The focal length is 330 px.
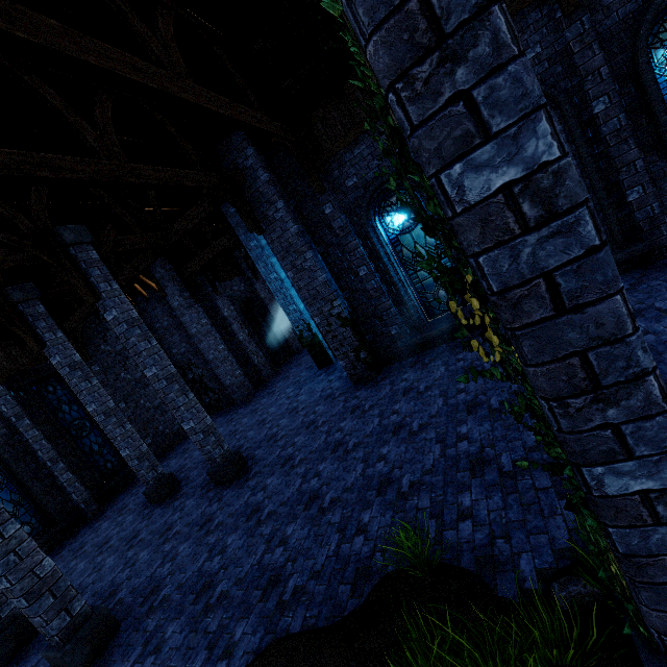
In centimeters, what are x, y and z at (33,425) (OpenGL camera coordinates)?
(-1071, -330, -1192)

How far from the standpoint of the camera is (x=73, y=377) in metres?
9.40

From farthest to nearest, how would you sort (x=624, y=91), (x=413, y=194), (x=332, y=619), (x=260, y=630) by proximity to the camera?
(x=624, y=91) > (x=260, y=630) > (x=332, y=619) > (x=413, y=194)

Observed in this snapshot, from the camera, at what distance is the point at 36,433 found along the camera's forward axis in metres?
11.9

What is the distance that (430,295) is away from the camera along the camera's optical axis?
9.55m

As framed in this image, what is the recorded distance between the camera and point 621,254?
7191mm

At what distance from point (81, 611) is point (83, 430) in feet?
33.5

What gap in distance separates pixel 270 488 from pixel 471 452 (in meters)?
4.40

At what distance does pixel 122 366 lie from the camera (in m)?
15.4

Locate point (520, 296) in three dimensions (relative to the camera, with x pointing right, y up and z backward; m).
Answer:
(0.83, 0.16, -1.47)

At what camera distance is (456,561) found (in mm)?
3607

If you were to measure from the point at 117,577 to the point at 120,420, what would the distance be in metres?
4.13

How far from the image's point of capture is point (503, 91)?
1248mm

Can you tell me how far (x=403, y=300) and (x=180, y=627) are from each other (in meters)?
7.93

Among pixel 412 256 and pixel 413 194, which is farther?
pixel 412 256

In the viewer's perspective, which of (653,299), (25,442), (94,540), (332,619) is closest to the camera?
(332,619)

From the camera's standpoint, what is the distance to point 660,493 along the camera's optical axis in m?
1.58

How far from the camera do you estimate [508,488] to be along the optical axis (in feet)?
13.4

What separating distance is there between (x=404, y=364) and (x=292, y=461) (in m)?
4.14

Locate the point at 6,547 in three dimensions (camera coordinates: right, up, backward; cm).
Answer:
(-488, -320, -498)

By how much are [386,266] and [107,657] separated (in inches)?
363

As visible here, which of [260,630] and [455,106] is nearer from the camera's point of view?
[455,106]

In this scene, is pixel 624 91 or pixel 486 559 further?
pixel 624 91
